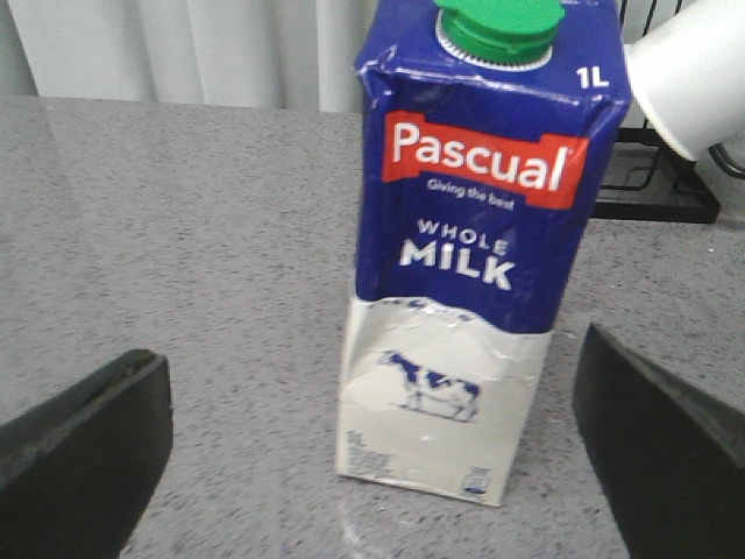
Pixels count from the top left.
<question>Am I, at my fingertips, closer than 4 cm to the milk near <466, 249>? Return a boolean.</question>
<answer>false</answer>
